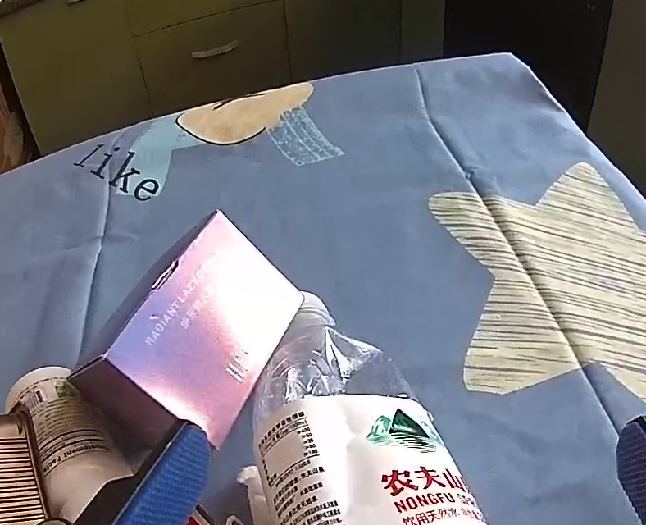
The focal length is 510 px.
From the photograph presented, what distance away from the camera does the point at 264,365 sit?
7.49 inches

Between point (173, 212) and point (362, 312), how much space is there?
0.166 meters

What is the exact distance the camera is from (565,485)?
0.185 m

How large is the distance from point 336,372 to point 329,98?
0.948 feet

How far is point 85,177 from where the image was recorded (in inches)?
14.65

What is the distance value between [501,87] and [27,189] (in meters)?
0.430

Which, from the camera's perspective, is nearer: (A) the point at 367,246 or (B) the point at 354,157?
(A) the point at 367,246

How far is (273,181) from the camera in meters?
0.364

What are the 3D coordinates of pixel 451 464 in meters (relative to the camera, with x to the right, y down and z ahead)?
(0.041, 0.066, 0.152)

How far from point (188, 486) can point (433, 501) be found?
0.227 ft

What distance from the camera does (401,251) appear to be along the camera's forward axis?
0.980 feet

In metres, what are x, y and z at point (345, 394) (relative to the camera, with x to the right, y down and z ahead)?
(0.007, 0.046, 0.171)

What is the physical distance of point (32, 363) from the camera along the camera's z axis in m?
0.266

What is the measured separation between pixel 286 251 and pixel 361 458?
182mm

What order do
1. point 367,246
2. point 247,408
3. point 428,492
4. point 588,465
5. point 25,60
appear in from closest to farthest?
point 428,492 < point 588,465 < point 247,408 < point 367,246 < point 25,60

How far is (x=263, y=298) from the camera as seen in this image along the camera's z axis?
0.200 metres

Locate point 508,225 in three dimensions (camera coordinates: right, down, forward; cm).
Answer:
(11.7, -2.4, 30.5)

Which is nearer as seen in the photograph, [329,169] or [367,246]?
[367,246]

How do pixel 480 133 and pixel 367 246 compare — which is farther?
pixel 480 133

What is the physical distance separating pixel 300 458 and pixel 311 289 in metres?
0.147

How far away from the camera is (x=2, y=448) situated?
6.38 inches

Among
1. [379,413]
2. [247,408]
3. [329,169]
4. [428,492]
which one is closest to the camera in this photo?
[428,492]

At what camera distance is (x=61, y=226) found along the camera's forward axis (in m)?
0.349
